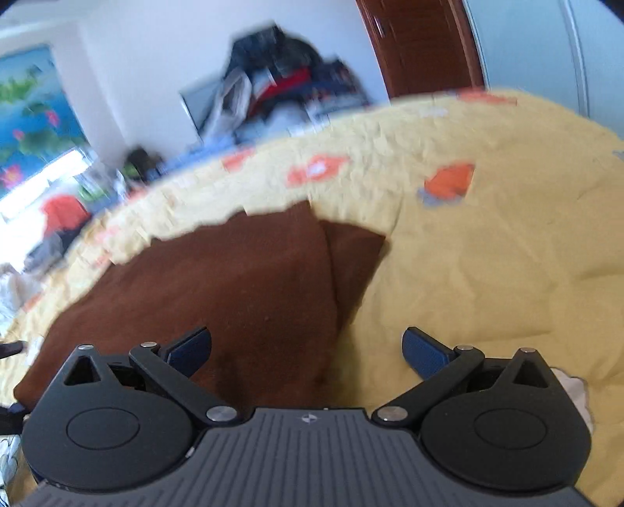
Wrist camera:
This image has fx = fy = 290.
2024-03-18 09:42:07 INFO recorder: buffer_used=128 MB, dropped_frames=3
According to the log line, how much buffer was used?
The log line gives the buffer used as 128 MB.
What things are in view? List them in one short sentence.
There is a black gripper, a brown cloth, a yellow bedspread, a heap of clothes, a brown door and a colourful picture on the left.
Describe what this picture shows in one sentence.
A black gripper with two open jaws is in front of a brown cloth lying on a yellow patterned bedspread, with a pile of clothes and a brown door in the blurry background.
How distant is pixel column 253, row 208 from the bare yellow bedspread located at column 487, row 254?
Approx. 281 millimetres.
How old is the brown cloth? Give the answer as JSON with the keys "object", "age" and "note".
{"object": "brown cloth", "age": null, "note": "The photo can't show how old the cloth is."}
